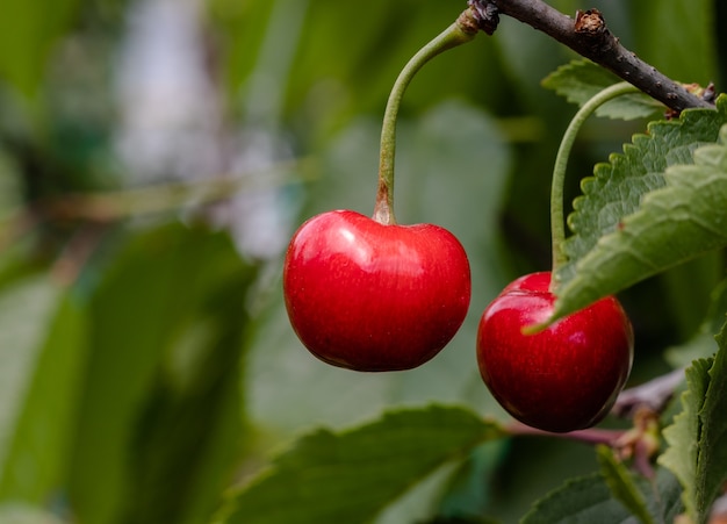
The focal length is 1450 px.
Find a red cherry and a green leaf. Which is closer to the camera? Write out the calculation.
Red cherry: pixel (374, 289), depth: about 17.7 cm
Green leaf: pixel (592, 84), depth: about 19.9 cm
Compare the depths: 17.7 < 19.9
Closer to the camera: red cherry
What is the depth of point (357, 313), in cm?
17.7
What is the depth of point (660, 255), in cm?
15.5
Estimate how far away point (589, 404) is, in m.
0.18
